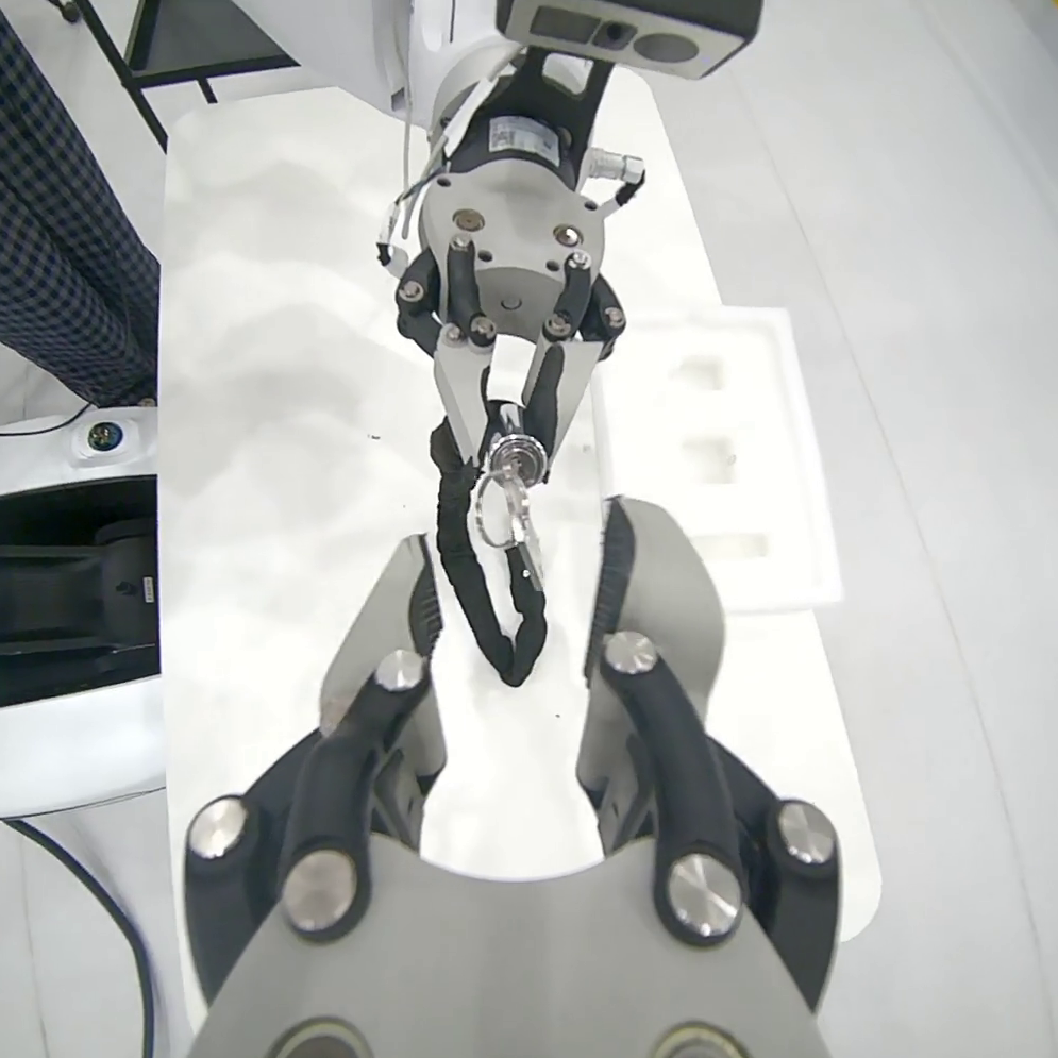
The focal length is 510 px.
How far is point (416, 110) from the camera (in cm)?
26.1
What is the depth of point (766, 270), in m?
1.325
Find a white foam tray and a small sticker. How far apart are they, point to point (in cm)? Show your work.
White foam tray: at (704, 426), depth ~ 49.2 cm
Small sticker: at (510, 134), depth ~ 20.4 cm
Difference in the image plane ~ 18.6 cm
Depth difference = 49.2 - 20.4 = 28.8 cm
Straight-line distance = sqrt(difference in the image plane**2 + depth difference**2) = sqrt(18.6**2 + 28.8**2) = 34.3 cm
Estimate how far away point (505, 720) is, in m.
0.451
